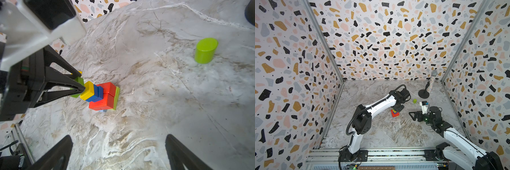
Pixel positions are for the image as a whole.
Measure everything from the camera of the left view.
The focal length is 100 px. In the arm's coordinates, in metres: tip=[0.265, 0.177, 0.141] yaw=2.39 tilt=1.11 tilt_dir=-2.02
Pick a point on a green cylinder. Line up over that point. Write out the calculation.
Green cylinder: pixel (205, 50)
Going straight down, the gripper lands at: (151, 143)
Offset right in the picture ≈ 0.131 m
Offset up in the picture ≈ 0.131 m
Picture right, in the arm's axes = (cos(yaw), sin(yaw)) = (cos(2.39), sin(2.39)) = (-0.731, 0.683)
Picture up, in the arm's axes = (-sin(yaw), cos(yaw)) = (-0.683, -0.731)
Move = offset right * picture right + offset up * picture up = 0.131 * (-0.731, 0.683) + 0.131 * (-0.683, -0.731) = (-0.185, -0.006) m
Target = tip + move = (0.265, 0.177) + (-0.185, -0.006) = (0.080, 0.171) m
Distance to move = sqrt((-0.185)^2 + (-0.006)^2) = 0.185 m
Already lined up (within 0.02 m)? 0.185 >= 0.02, so no
